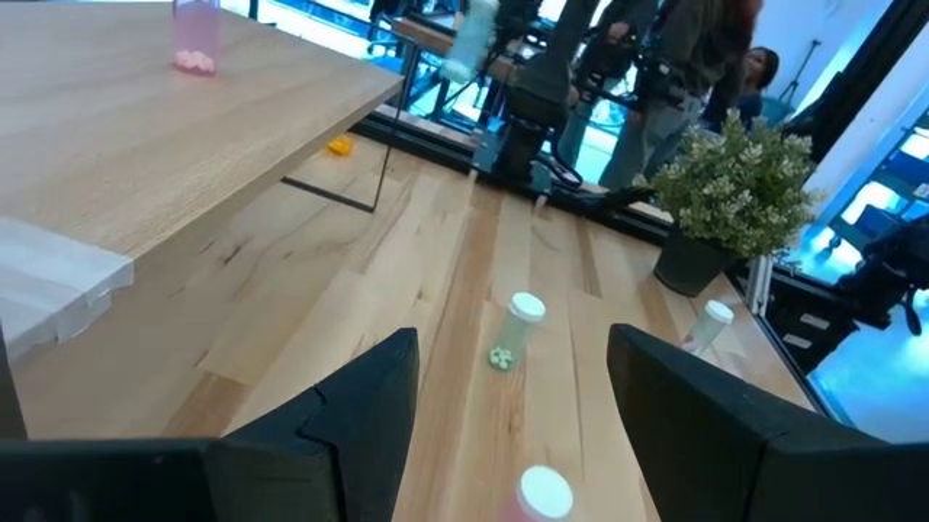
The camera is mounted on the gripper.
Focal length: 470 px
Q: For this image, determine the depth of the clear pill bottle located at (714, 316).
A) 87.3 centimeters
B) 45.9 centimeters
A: B
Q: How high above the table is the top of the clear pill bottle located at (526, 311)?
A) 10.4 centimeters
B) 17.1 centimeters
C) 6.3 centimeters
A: C
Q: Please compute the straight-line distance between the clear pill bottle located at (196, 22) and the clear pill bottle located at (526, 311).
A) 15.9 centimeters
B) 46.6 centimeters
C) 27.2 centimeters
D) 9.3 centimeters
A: C
